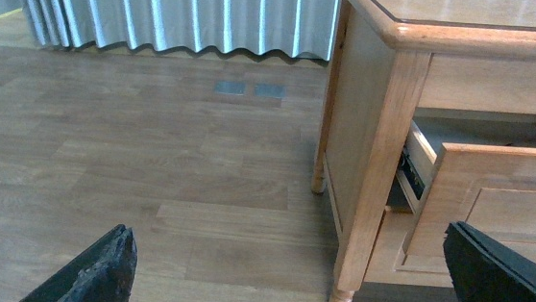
Query: Are the gripper fingertips closer than 30 in to the drawer at 485,174?
Result: yes
